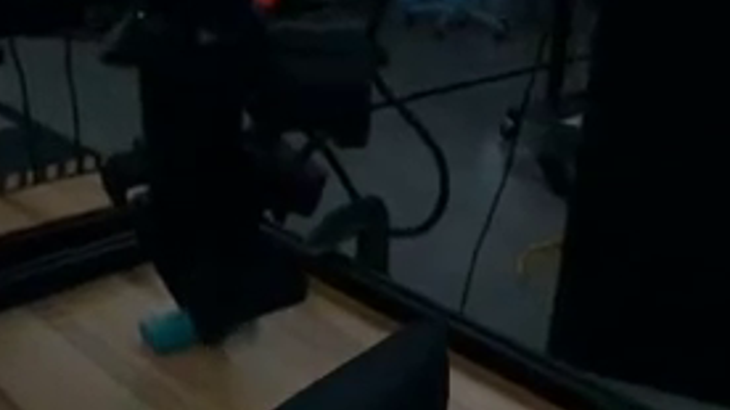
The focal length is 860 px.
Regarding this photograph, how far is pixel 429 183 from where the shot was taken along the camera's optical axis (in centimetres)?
292.7

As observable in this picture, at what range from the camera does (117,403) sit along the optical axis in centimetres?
55.7

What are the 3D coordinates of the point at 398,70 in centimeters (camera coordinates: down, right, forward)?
(-64.1, 17.3, 413.8)

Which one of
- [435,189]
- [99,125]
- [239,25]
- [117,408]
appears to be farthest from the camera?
[99,125]

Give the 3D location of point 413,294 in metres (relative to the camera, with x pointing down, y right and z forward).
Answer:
(0.068, 0.039, 0.657)

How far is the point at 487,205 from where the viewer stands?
278.9 centimetres

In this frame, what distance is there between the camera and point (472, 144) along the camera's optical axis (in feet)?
10.83

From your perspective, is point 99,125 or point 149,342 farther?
point 99,125

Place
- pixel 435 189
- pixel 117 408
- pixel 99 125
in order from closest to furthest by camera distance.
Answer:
pixel 117 408 < pixel 435 189 < pixel 99 125

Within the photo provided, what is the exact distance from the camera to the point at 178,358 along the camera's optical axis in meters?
0.60

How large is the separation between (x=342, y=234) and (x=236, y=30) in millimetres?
266

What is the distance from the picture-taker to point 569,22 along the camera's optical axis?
3.36m

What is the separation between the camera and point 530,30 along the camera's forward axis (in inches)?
187.28

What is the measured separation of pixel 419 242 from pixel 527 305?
428 mm

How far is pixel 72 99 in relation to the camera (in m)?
3.27

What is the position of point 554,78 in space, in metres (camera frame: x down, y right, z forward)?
(-0.510, 0.761, 3.377)

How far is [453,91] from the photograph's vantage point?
3.88 m

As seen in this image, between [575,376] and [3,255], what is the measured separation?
428 mm

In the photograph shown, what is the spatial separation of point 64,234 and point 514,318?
158.8 cm

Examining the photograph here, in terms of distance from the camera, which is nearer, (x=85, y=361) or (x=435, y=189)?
(x=85, y=361)

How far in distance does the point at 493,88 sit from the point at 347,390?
3.97 m

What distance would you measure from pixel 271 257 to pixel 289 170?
0.06 metres
